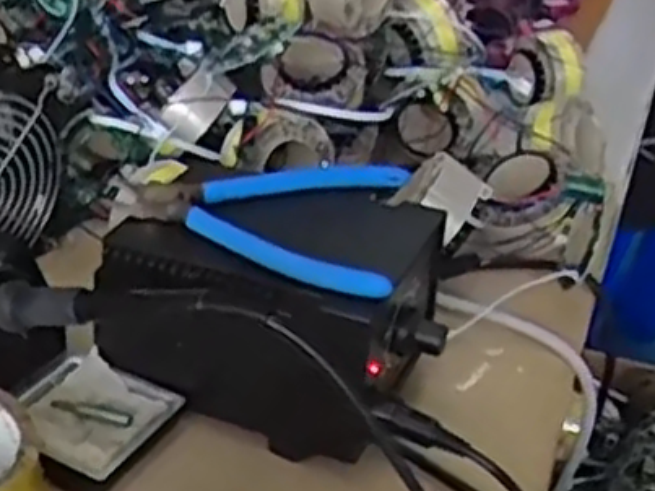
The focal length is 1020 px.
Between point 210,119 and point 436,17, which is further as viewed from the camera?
point 436,17

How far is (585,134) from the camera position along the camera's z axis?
2.332ft

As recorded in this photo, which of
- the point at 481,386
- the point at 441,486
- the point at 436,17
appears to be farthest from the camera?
the point at 436,17

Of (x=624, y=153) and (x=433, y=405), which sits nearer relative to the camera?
(x=433, y=405)

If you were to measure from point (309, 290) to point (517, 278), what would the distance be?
0.24 m

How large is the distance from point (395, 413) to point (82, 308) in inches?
5.83

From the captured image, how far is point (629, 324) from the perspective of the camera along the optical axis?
1.69 m

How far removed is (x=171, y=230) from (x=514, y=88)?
1.097 ft

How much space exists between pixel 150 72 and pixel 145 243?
0.25 metres

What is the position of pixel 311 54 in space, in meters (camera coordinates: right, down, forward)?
(-0.011, -0.119, 0.651)

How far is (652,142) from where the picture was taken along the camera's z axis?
133.9 cm

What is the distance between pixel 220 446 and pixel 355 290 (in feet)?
0.36

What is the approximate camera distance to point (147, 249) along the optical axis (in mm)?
464

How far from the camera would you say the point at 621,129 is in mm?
831

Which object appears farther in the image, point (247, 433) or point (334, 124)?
point (334, 124)

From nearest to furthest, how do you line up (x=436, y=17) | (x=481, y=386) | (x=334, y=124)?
(x=481, y=386) → (x=334, y=124) → (x=436, y=17)

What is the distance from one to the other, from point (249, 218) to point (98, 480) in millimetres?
135

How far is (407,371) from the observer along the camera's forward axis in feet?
1.64

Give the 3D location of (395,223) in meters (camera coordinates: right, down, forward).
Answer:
(0.032, -0.010, 0.498)

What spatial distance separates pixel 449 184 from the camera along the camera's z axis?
59.0 centimetres

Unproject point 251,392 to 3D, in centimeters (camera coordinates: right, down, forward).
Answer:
(-3.6, 6.9, 47.1)

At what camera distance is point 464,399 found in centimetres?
52.1

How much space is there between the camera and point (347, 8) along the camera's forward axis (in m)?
0.67
